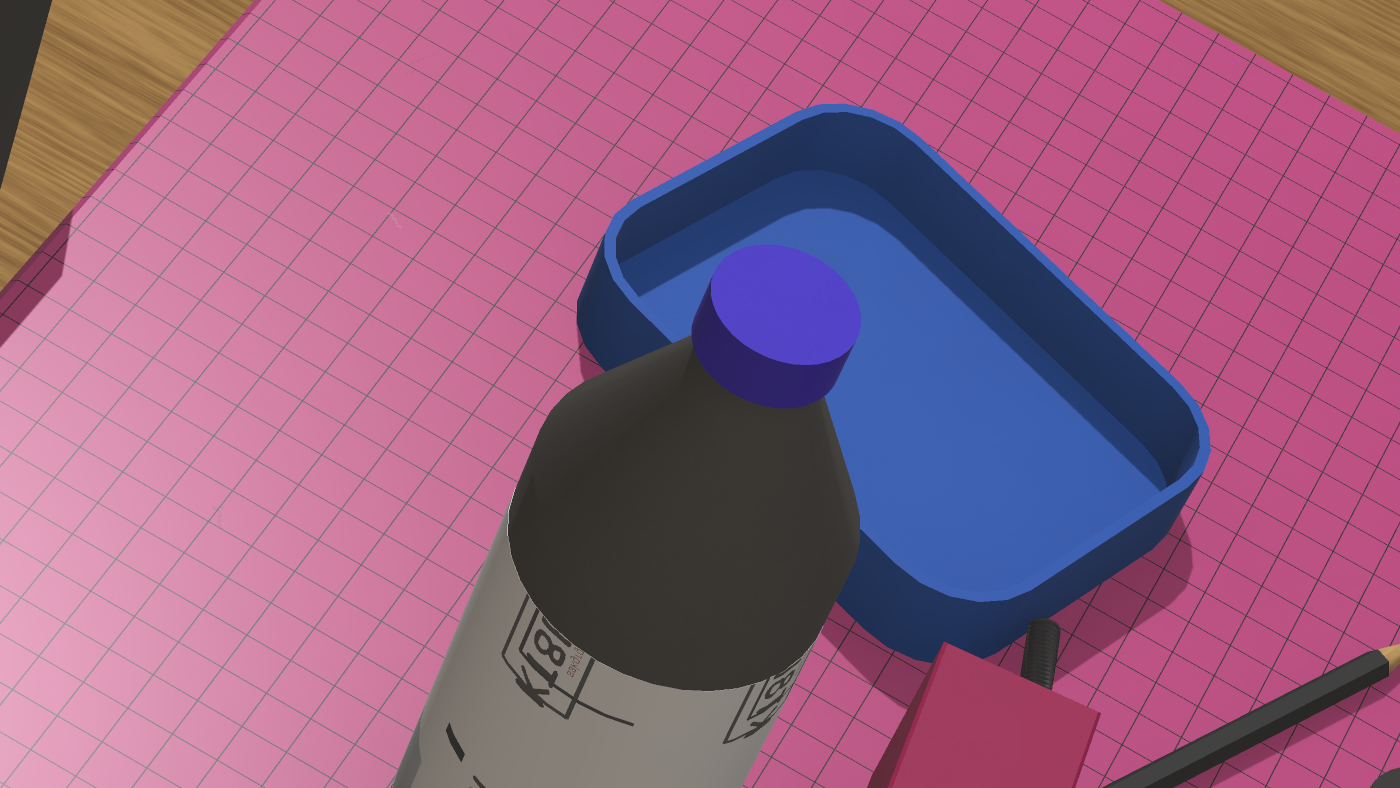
<question>Depth check: which is nearer the camera, the tray located at <941, 379> or the spot at pixel <662, 660>?</question>
<answer>the spot at pixel <662, 660></answer>
<question>Compare the depth of the spot at pixel <1042, 329> and the bottle located at <661, 556>. Which is farther?</question>
<answer>the spot at pixel <1042, 329></answer>
<question>does the camera sit more than 73in from the spot at pixel <512, 476>
(yes/no)</question>
<answer>no</answer>
<question>Tell me the distance from the camera to the spot at pixel <828, 627>. Report lengths in inches.</question>
<answer>44.9in</answer>
<question>From the bottle located at <661, 556>, how far is the tray located at <941, 379>, in inches?</question>
<answer>10.4in</answer>
<question>How far is it from the spot at pixel <512, 476> over to the spot at pixel <1064, 415>, in inches?</question>
<answer>5.8in</answer>
<question>Say how far the spot at pixel <1035, 614> is from the spot at pixel <954, 33>. Report lengths in inches.</question>
<answer>7.9in</answer>
<question>What depth would a depth sensor at the camera report for the spot at pixel <1035, 614>, in inches?</question>
<answer>45.3in</answer>
